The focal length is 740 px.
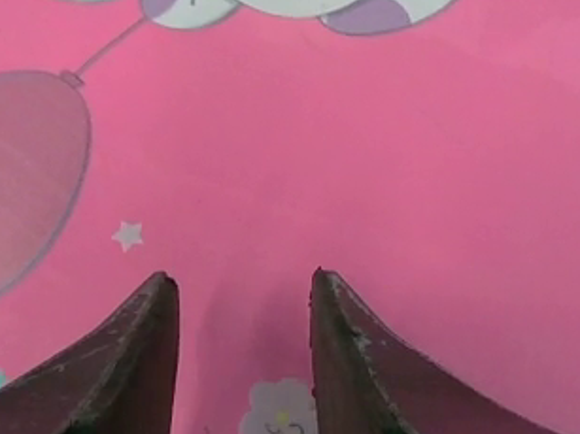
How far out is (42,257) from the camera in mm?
185

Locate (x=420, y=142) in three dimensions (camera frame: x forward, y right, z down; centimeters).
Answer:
(19.3, 3.4, -1.9)

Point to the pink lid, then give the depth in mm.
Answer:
[565,104], 196 mm

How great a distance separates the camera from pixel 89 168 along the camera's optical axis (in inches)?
7.61

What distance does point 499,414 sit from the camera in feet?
0.27

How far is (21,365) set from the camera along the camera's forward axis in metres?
0.18

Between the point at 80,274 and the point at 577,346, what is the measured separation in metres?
0.12

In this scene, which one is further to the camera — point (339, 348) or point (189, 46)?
point (189, 46)

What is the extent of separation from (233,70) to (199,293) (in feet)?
0.21

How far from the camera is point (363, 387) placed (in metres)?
0.09

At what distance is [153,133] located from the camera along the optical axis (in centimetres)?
19.7

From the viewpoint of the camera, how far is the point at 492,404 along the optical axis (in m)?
0.09

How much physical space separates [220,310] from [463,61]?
94mm

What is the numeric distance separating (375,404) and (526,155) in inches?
4.88

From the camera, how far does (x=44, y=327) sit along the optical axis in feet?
0.59

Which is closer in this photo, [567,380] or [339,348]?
[339,348]

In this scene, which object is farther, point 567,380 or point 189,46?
point 189,46

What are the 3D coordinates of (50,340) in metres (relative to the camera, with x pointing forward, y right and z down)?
(0.178, -0.058, 0.030)
